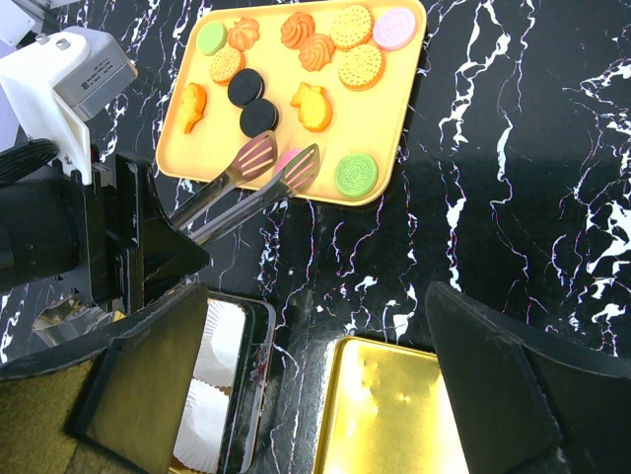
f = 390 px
To align with the gripper, the pink cookie seen at (395, 29) must be shifted in the image frame to the left.
Left/right direction to push the gold tin seen at (388, 424) to the white paper cup seen at (198, 443): left.
direction to move the gold tin seen at (388, 424) to reach the round black cookie seen at (246, 88), left or right: left
Which way the white paper cup seen at (198, 443) moves to reach the orange fish-shaped cookie seen at (316, 111), left or right in the image: right.
In image terms, the vertical direction the round black cookie seen at (246, 88) must move to reach the white paper cup seen at (198, 443) is down.
